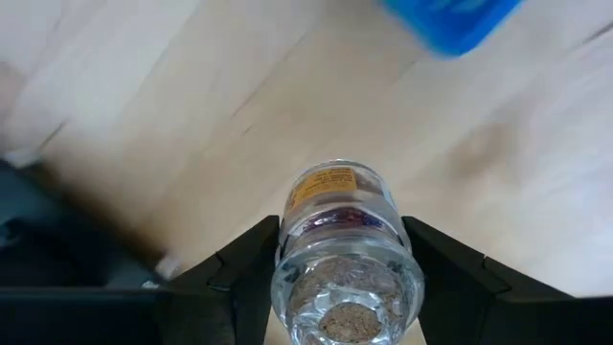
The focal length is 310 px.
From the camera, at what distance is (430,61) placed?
5.94 inches

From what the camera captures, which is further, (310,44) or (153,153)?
(153,153)

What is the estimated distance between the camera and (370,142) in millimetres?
169

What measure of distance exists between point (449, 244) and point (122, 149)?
0.589ft

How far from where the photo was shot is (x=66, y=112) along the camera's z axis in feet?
0.569

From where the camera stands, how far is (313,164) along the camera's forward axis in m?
0.176

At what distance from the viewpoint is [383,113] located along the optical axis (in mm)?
162

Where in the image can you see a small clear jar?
(340, 243)

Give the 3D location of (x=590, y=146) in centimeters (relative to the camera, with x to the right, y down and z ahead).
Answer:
(14.7, -1.5, 16.1)

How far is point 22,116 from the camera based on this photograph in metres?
0.176

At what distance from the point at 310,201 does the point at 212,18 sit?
0.371 feet

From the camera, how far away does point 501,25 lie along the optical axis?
0.143 m

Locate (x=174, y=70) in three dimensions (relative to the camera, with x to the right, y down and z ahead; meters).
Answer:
(-0.070, -0.055, 0.161)

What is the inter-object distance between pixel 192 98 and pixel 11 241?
137 mm

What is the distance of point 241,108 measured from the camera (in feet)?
0.547

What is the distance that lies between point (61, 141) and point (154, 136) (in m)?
0.058

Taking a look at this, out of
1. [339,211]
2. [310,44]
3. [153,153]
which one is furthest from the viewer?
[153,153]

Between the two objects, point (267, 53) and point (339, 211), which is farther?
point (267, 53)
